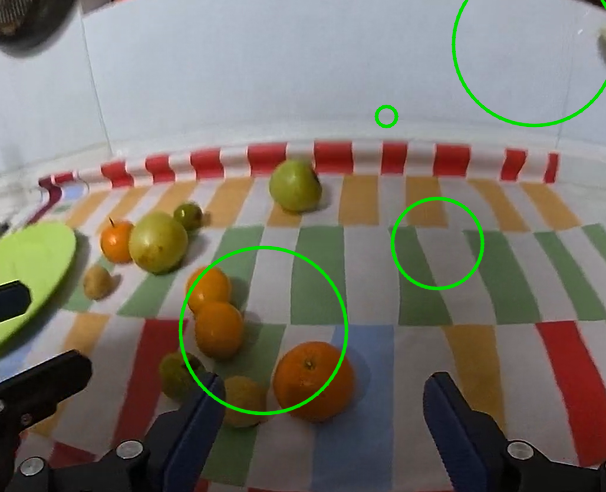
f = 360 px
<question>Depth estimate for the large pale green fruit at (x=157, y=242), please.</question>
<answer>approximately 0.267 meters</answer>
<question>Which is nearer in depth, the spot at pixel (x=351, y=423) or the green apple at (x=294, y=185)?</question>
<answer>the spot at pixel (x=351, y=423)</answer>
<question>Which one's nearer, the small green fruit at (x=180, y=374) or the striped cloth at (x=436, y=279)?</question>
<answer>the small green fruit</answer>
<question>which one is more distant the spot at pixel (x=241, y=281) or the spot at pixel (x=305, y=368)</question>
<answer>the spot at pixel (x=241, y=281)</answer>
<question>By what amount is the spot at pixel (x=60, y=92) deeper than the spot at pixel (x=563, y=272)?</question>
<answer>approximately 0.141 meters</answer>
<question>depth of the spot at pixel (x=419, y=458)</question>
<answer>approximately 0.151 meters</answer>
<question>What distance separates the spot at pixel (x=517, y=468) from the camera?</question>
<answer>approximately 0.057 meters</answer>
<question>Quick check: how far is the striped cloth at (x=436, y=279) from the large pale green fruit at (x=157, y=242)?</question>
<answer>approximately 0.214 meters</answer>
